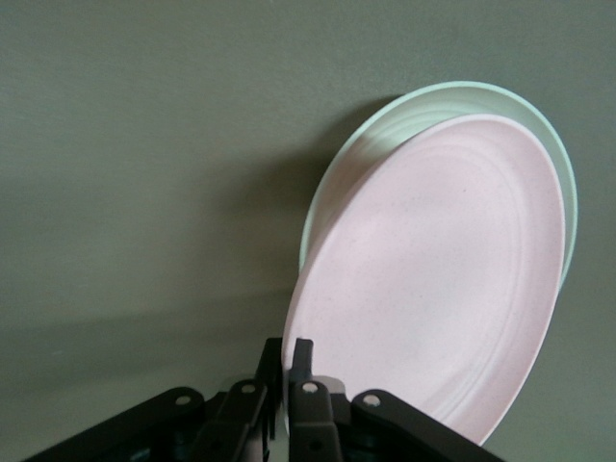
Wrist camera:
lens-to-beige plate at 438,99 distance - 21 cm
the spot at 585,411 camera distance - 34 cm
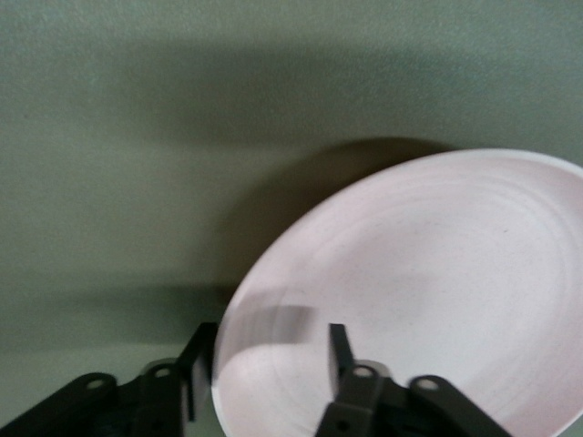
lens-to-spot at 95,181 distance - 13 cm
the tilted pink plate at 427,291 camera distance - 16 cm
